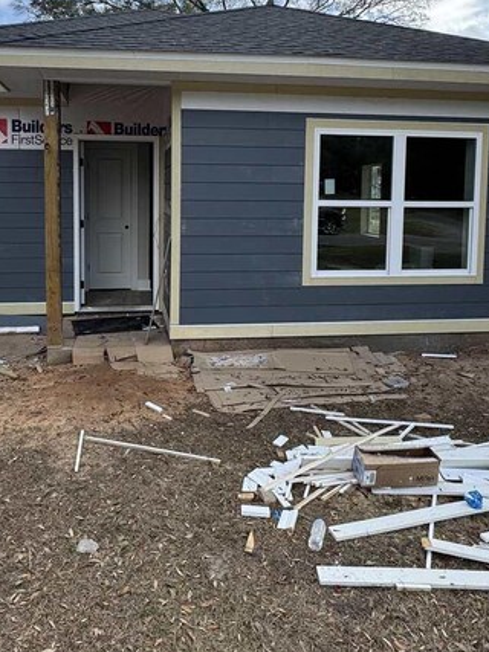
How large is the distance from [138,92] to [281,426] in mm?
3972

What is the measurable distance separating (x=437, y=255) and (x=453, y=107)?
1.53 metres

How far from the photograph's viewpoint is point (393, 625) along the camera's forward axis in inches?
99.1

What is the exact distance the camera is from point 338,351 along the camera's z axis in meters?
5.64

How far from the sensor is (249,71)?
4.58 metres

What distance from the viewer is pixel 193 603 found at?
2.53 m

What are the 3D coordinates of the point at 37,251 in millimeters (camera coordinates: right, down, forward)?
(-2422, -902, 6138)

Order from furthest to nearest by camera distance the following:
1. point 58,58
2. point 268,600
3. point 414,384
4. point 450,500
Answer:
point 414,384 → point 58,58 → point 450,500 → point 268,600

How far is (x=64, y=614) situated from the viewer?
7.92ft

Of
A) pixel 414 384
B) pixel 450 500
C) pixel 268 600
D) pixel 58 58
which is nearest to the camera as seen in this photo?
pixel 268 600

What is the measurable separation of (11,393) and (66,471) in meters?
1.41

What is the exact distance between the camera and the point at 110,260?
293 inches

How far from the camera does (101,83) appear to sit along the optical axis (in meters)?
5.00

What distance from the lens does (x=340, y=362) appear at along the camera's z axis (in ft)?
17.9

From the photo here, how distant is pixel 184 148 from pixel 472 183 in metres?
3.06

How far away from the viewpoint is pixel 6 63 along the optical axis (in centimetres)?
413

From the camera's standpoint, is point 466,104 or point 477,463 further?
point 466,104

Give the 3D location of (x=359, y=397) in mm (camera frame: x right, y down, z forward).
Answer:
(911, 520, 4757)

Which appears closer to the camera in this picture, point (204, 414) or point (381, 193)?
point (204, 414)

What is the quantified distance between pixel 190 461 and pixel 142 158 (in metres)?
4.72

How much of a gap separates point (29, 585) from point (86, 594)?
0.85ft

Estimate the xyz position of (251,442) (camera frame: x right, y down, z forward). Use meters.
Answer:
(0.02, 0.74, 3.96)

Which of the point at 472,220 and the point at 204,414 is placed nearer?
the point at 204,414
